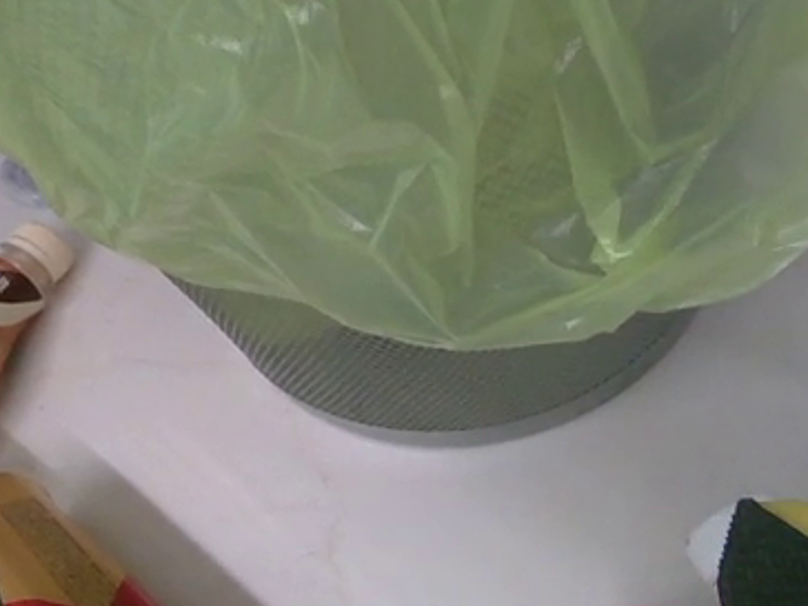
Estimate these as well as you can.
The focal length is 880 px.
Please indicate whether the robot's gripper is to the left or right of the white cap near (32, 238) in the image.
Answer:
Right
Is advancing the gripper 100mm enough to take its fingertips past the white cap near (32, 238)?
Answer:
No
